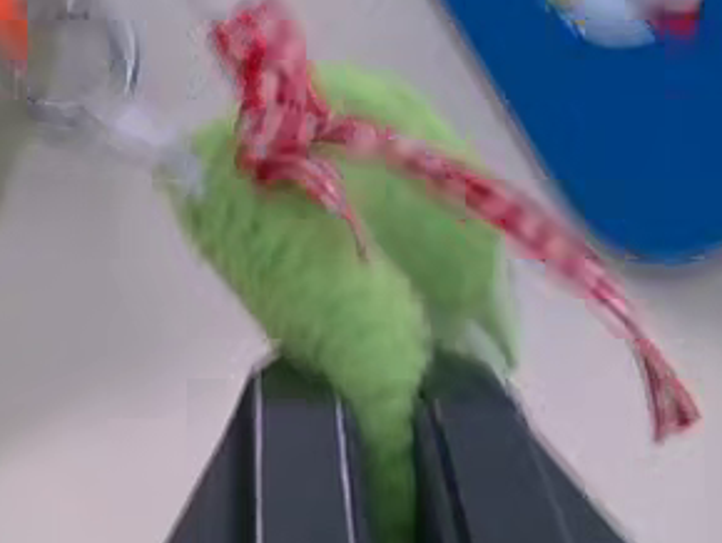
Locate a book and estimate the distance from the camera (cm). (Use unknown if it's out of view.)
unknown
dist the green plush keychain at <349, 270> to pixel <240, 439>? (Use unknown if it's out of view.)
Approx. 1.9cm.
